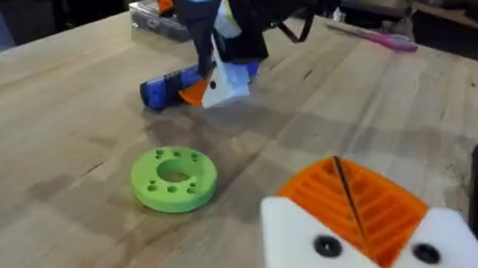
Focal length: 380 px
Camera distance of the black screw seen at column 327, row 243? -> 4.5 inches.
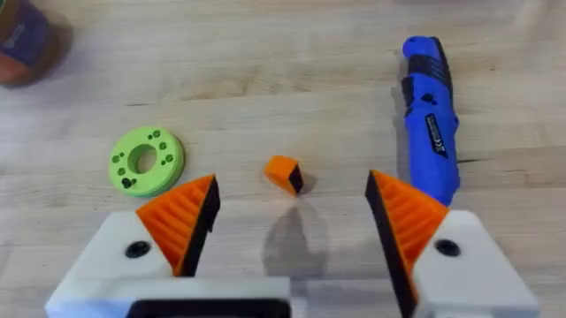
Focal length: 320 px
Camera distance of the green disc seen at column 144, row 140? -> 15.8 inches.
